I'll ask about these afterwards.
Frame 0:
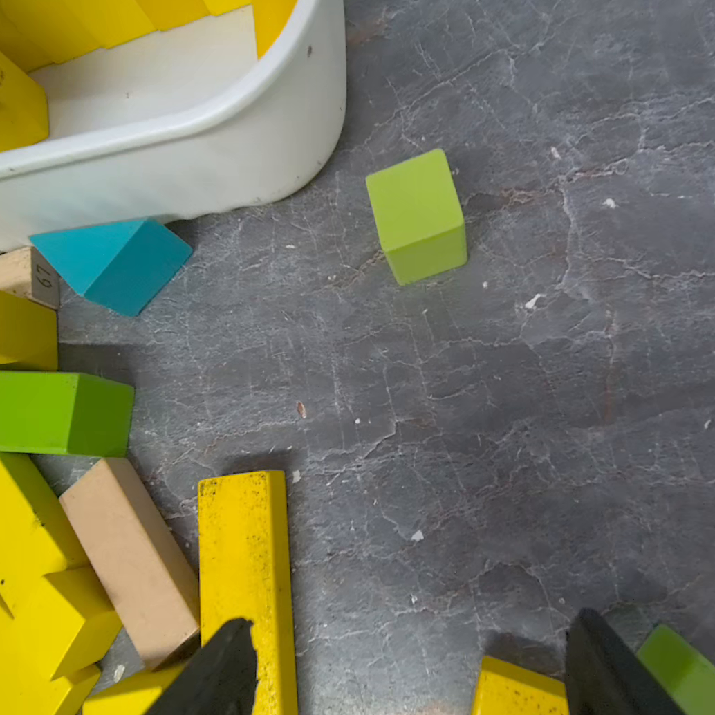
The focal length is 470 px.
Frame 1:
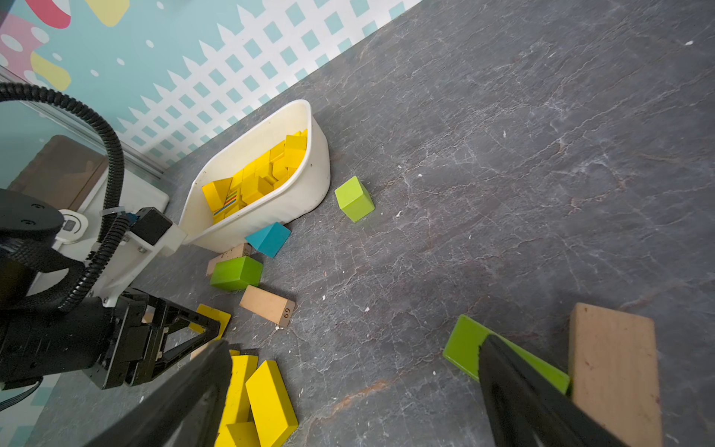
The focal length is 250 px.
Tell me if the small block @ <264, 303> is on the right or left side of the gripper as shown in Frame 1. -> Left
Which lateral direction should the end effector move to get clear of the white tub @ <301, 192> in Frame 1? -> Right
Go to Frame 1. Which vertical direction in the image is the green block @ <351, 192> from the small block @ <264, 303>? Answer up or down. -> Up
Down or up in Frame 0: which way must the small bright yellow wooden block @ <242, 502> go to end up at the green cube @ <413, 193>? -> Up
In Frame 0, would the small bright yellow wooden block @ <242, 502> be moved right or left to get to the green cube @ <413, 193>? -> Right
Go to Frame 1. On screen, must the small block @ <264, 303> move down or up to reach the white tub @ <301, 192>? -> Up
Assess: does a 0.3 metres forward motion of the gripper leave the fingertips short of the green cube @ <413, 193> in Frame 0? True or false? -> False
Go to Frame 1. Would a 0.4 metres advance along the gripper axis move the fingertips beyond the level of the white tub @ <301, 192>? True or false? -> True
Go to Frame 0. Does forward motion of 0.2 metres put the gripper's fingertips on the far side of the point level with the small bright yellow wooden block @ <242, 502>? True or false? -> True
